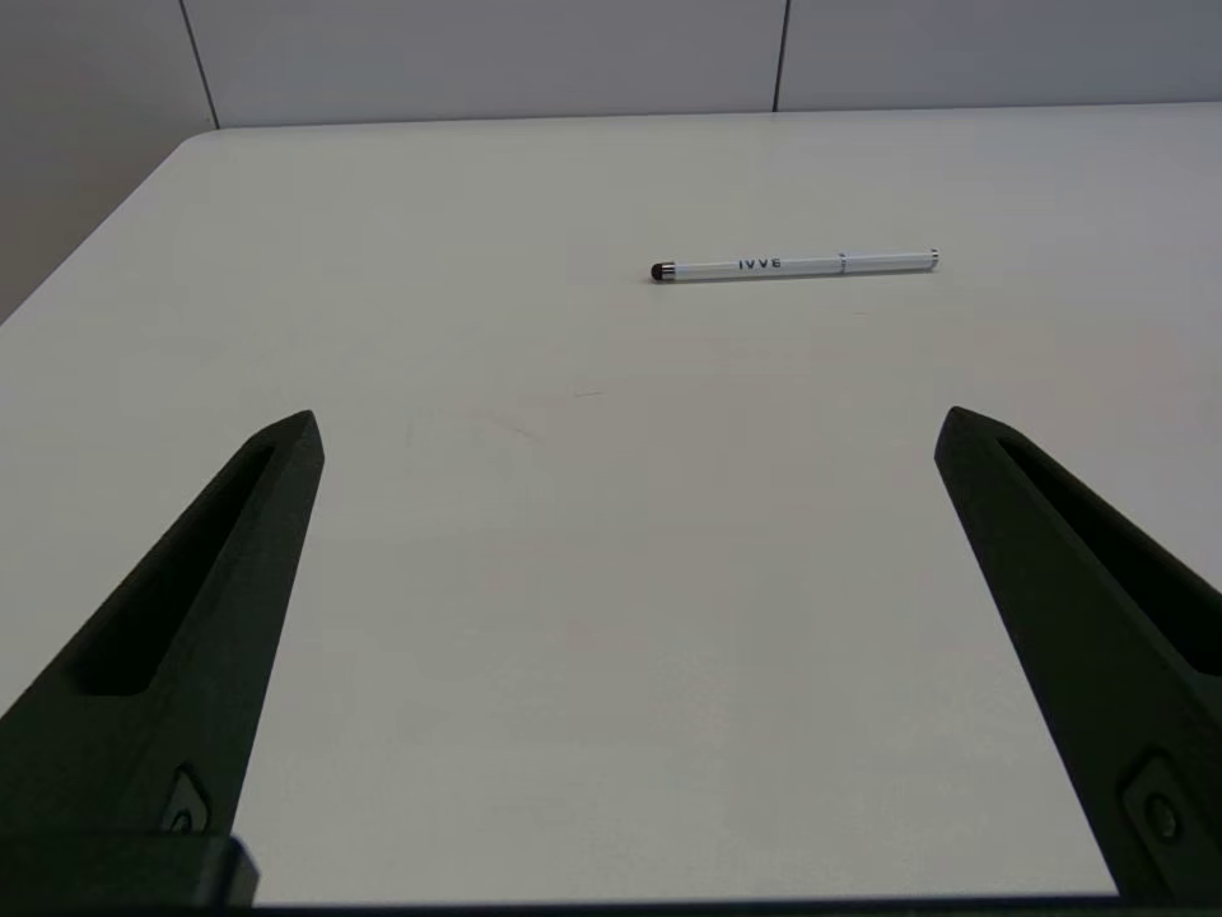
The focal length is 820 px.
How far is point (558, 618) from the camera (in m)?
0.249
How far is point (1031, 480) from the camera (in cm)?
10.2
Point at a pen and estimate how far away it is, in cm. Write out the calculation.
Position in the image: (847, 263)
Endpoints: (650, 271), (938, 259)
Apparent span = sqrt((938 - 650)**2 + (271 - 259)**2) = 288 px
True span ~ 14.3 cm
Depth = focal length * true span / apparent span = 820 * 14.3 / 288 = 40.7 cm
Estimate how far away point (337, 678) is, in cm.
23.4
